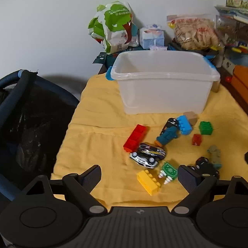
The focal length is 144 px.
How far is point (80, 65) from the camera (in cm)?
80.2
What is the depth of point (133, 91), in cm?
35.6
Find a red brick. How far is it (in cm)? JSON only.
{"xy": [136, 137], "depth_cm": 34.4}
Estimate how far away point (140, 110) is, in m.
0.410
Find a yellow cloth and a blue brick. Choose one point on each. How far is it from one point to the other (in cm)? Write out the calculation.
Yellow cloth: pixel (100, 132), depth ≈ 38.3 cm
Blue brick: pixel (185, 124), depth ≈ 35.9 cm
Difference across the image ≈ 22.6 cm
Depth difference = 38.3 − 35.9 = 2.4 cm
Distance = √(difference across the image² + depth difference²) = √(22.6² + 2.4²) = 22.7 cm
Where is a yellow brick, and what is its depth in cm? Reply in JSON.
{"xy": [148, 181], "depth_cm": 26.5}
